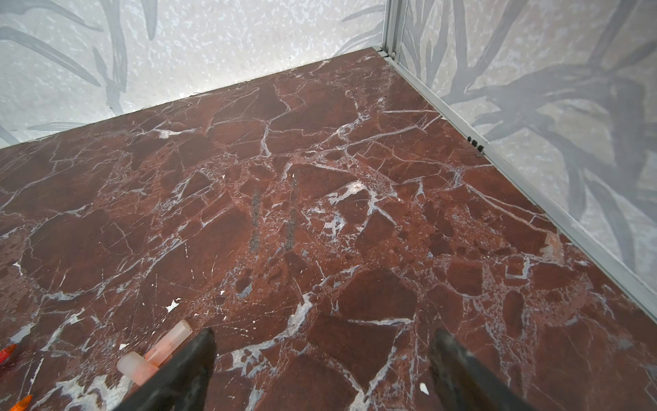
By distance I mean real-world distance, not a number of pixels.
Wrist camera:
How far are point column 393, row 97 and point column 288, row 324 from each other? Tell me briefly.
roughly 363 mm
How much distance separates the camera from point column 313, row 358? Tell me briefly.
The camera is 200 mm from point column 313, row 358.
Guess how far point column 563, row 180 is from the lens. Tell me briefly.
Depth: 292 mm.
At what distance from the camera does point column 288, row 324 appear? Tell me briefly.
Maybe 217 mm.
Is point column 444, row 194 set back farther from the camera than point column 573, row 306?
yes
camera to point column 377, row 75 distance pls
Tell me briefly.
It's roughly 435 mm from the lens.
